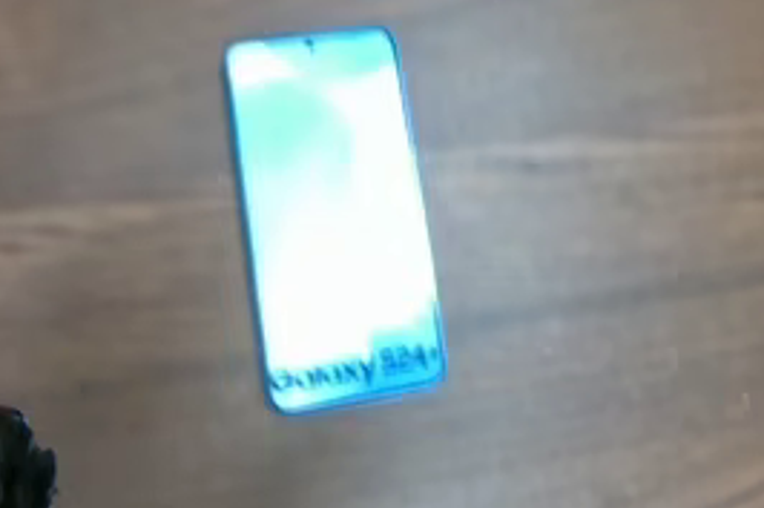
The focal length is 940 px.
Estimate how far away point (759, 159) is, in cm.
45.7
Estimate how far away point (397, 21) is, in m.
0.429
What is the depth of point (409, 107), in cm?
42.2
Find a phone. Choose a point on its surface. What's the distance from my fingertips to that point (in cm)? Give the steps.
Where the fingertips would meet: pixel (487, 461), depth ≈ 9.5 cm
Phone: pixel (325, 147), depth ≈ 40.5 cm
Forward = object depth − fingertip depth = 40.5 − 9.5 = 31.0 cm
Right of the fingertips ≈ -7.3 cm
Down from the fingertips ≈ -2.6 cm
Straight-line distance = √(forward² + right² + down²) = √(31.0² + (-7.3)² + (-2.6)²) = 32.0 cm
